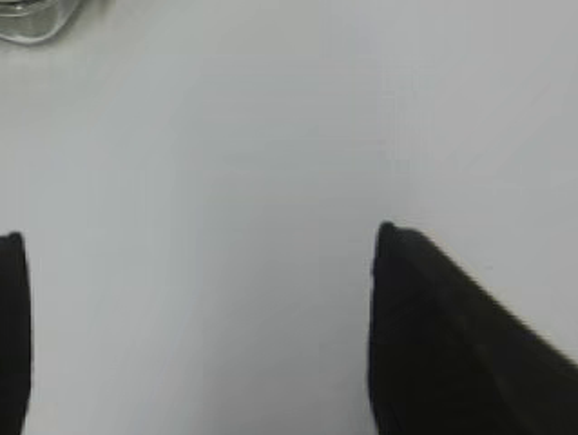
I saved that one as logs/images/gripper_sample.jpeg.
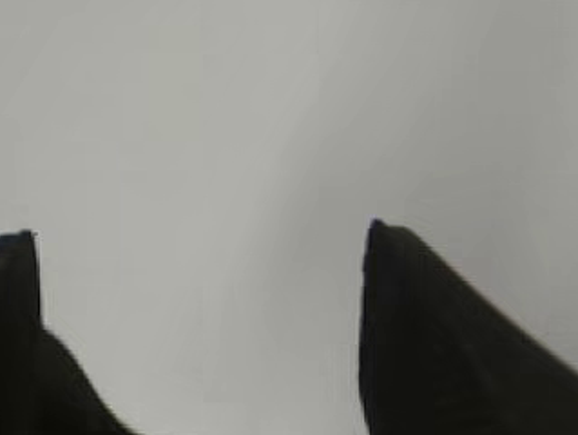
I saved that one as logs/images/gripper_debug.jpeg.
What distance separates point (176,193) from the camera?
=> 36.9 cm
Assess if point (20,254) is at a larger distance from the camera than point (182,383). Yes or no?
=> no
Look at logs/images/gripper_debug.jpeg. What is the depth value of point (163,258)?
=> 36.4 cm
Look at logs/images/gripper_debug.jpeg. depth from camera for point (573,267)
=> 36.4 cm
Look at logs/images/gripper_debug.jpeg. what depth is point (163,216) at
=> 36.7 cm
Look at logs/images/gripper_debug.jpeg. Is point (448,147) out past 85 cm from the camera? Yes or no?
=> no
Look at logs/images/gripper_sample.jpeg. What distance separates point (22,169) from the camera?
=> 38.7 cm
